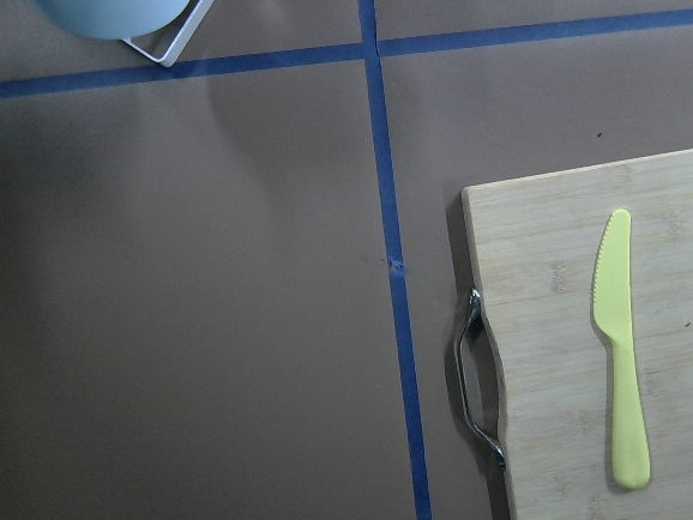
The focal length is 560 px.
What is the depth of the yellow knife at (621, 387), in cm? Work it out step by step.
Physical size ≈ 16.9 cm
Edges: (608, 220), (629, 488)
Size in the image = √((629 − 608)² + (488 − 220)²) = 269 px
Distance from the camera = focal length × physical size / size in the image = 560 × 16.9 / 269 = 35.2 cm
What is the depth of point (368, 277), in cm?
35.1
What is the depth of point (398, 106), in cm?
34.5
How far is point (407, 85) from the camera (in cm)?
34.5
